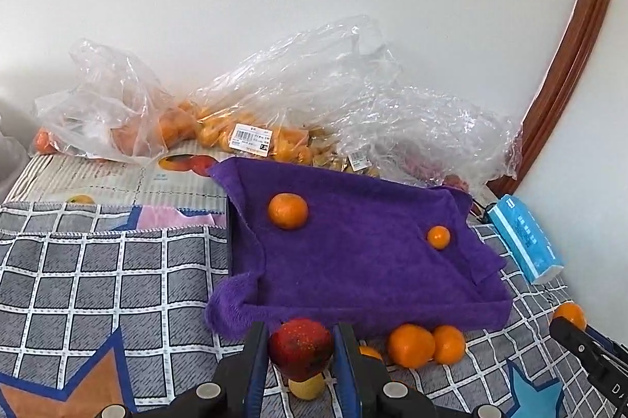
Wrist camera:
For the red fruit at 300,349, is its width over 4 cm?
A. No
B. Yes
A.
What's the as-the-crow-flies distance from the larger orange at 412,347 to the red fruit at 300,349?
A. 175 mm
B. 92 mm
A.
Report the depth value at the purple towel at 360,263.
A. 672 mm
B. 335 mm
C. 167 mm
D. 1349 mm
B.
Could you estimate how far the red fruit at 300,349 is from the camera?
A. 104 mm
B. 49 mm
A.
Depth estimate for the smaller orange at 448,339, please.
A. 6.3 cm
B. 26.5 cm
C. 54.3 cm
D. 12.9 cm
B.
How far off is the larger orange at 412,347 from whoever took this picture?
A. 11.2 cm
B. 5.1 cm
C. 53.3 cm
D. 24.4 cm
D.
